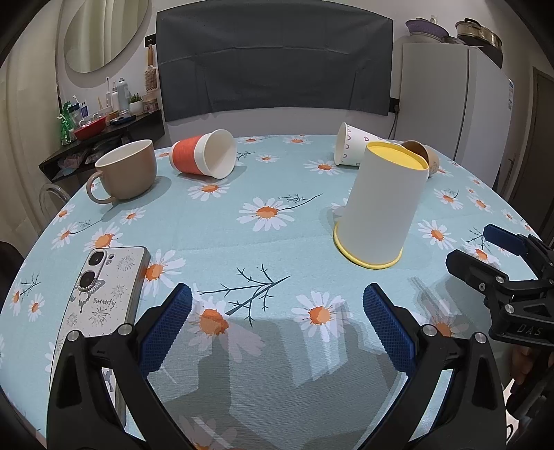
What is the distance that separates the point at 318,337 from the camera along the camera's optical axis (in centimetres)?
12.4

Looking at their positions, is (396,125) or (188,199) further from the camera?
(396,125)

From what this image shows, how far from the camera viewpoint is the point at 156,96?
757mm

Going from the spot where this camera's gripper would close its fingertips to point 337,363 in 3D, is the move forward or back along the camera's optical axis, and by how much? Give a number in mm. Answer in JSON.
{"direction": "back", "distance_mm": 22}

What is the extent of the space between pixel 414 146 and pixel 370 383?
1.135 ft

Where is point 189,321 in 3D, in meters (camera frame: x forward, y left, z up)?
(0.131, 0.061, -0.068)

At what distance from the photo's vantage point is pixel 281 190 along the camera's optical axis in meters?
0.27

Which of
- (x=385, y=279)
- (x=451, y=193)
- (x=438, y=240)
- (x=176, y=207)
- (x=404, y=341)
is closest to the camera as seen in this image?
(x=404, y=341)

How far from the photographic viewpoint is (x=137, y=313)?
130 mm

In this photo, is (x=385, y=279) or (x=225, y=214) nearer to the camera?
(x=385, y=279)

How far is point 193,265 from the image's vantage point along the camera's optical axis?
17.2 cm

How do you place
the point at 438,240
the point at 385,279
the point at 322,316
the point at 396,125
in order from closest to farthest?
the point at 322,316
the point at 385,279
the point at 438,240
the point at 396,125

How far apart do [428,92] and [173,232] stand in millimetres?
1155

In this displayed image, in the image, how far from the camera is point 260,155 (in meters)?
0.37

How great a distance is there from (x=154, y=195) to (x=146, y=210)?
0.04m

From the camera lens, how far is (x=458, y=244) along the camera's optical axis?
0.19m

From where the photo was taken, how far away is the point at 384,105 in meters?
0.92

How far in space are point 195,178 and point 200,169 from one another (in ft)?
0.12

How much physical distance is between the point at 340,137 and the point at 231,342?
0.34 meters

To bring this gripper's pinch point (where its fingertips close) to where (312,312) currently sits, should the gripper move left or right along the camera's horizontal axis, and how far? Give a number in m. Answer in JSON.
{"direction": "right", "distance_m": 0.026}

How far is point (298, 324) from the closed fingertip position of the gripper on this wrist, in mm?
36

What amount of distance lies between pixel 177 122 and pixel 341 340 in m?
1.07

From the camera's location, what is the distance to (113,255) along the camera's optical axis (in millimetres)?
162

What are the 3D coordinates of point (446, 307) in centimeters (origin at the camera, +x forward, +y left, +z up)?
(12.8, -14.5, -7.0)

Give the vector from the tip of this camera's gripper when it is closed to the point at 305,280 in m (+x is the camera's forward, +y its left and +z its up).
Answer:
(0.031, -0.023, -0.008)

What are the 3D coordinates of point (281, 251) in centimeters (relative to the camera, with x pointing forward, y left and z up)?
(18.7, -0.4, -2.3)

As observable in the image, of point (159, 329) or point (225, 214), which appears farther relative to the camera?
point (225, 214)
